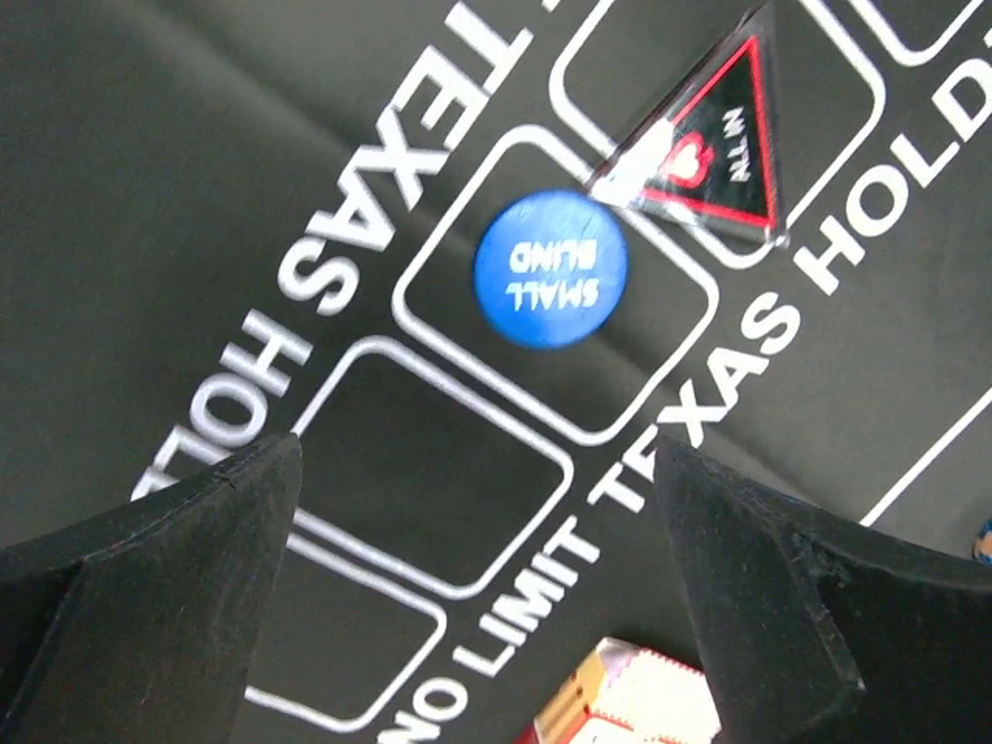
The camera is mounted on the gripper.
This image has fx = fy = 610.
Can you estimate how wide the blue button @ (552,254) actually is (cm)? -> Maybe 4.9cm.
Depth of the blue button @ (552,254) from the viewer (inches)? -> The camera is 7.4in from the blue button @ (552,254).
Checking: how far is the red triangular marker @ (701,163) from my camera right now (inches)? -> The camera is 7.2in from the red triangular marker @ (701,163).
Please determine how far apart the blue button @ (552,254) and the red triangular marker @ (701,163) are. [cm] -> The distance is about 5.2cm.
